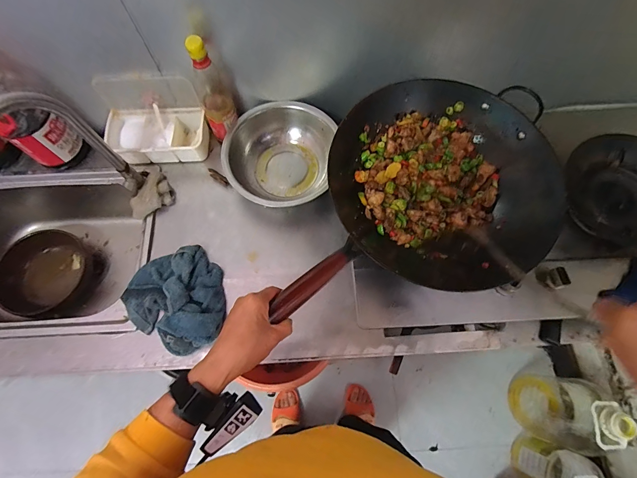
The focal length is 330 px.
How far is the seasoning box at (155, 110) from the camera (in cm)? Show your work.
Edge pixels: (104, 132), (210, 132)
Actual size ≈ 24.3 cm
Size in the image = 210 - 104 = 106 px
Distance = focal length * actual size / size in the image = 330 * 24.3 / 106 = 75.7 cm
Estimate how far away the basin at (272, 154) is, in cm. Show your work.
Edge pixels: (220, 153), (329, 153)
Actual size ≈ 24.6 cm
Size in the image = 329 - 220 = 109 px
Distance = focal length * actual size / size in the image = 330 * 24.6 / 109 = 74.5 cm
